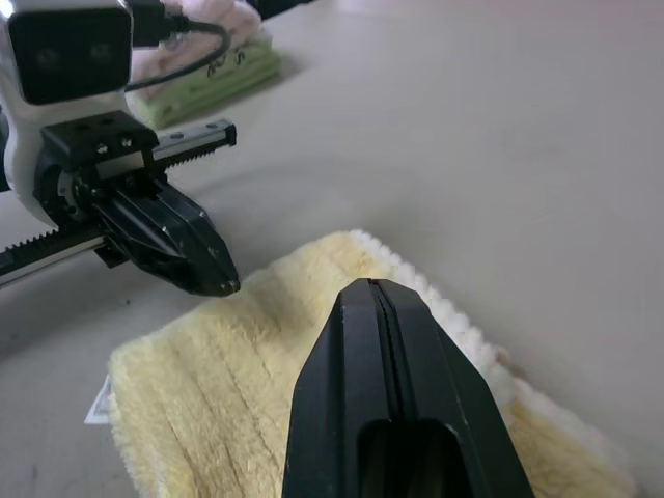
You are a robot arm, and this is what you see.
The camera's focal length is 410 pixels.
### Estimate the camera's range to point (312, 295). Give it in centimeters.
18.4 centimeters

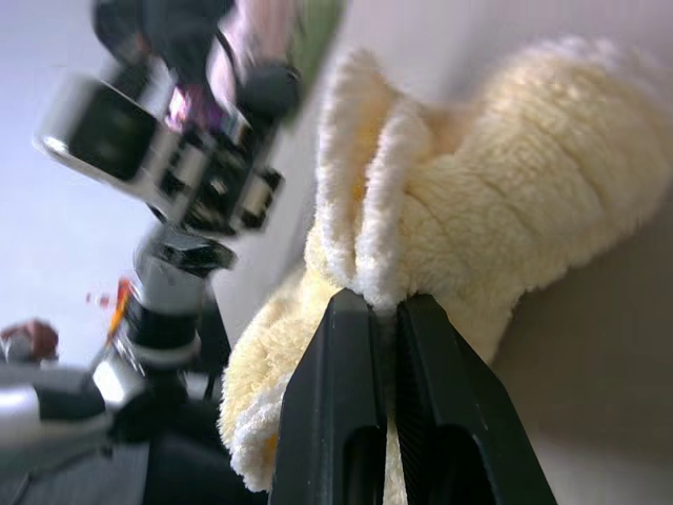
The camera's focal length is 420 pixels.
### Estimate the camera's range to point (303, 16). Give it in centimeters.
42.4 centimeters

